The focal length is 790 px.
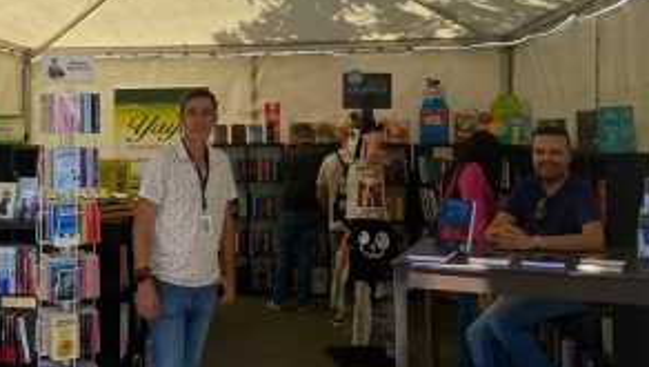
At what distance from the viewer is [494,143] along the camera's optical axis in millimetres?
5456

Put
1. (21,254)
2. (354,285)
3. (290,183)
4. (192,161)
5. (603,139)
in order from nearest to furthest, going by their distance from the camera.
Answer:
(192,161) → (21,254) → (603,139) → (354,285) → (290,183)

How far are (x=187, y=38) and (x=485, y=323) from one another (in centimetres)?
504

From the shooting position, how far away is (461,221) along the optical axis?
12.4ft

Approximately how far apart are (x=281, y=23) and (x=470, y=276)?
4.46 m

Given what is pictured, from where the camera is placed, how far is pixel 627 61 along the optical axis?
5067 millimetres

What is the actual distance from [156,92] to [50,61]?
4882 millimetres

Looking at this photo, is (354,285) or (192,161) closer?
(192,161)

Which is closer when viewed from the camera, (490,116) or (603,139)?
(603,139)

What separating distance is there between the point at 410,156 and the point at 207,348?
3.34 meters

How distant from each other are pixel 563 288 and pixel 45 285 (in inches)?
89.3

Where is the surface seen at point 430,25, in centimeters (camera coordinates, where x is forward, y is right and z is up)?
(762, 96, 148)

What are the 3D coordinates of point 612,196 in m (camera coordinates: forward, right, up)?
(4.26, 1.44, -0.07)

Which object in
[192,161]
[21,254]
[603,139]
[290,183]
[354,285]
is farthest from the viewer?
[290,183]

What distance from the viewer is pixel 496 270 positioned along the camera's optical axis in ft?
10.6

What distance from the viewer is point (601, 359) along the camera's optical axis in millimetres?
4245

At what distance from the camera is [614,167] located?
4338 millimetres

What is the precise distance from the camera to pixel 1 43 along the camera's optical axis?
7753 mm

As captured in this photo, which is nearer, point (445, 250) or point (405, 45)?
point (445, 250)

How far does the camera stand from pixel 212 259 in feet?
11.5

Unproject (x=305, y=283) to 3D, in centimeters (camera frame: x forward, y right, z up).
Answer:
(771, -20, -97)

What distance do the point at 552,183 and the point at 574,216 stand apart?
26cm

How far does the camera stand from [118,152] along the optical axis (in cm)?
856
